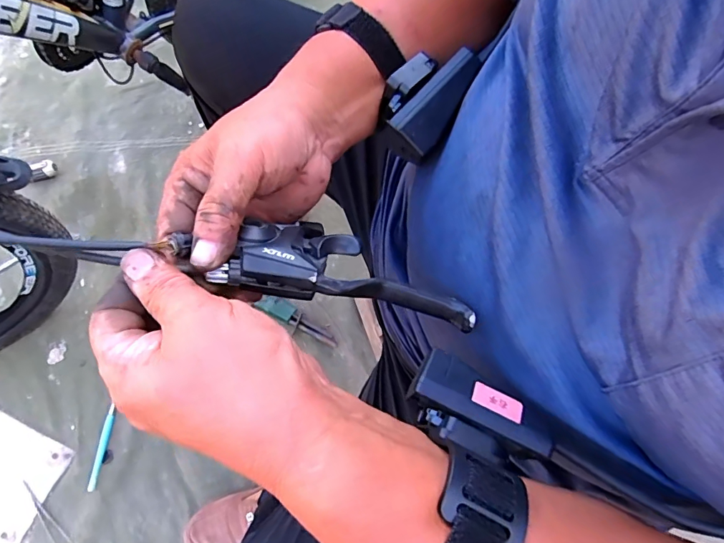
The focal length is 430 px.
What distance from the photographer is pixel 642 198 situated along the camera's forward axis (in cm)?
18.4

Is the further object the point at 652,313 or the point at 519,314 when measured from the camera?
the point at 519,314

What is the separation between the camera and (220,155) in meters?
0.218

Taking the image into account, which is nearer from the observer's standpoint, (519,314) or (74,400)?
(519,314)

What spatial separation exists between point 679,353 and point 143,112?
1115mm

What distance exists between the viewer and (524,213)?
0.742 ft

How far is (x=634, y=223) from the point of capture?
188 mm

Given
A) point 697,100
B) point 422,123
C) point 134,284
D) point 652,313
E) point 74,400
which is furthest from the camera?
point 74,400

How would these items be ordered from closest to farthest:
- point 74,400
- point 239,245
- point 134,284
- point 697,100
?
point 697,100 < point 134,284 < point 239,245 < point 74,400

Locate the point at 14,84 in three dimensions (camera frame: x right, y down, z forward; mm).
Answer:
(-800, -431, 926)

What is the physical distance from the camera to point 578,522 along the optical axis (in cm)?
19.6

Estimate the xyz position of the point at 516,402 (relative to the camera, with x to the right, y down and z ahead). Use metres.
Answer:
(0.076, 0.066, 0.226)

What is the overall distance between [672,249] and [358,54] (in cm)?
19.6

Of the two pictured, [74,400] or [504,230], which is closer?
[504,230]

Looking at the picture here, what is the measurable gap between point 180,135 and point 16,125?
0.358 m

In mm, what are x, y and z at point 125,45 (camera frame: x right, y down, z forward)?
(-383, -365, 667)

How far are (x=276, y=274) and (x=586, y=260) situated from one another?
0.146 meters

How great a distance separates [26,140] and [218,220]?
3.079ft

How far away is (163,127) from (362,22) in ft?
2.805

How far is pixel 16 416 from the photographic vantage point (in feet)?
2.252

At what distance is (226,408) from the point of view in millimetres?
162

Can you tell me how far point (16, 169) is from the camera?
456mm

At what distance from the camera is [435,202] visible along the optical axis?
277 millimetres
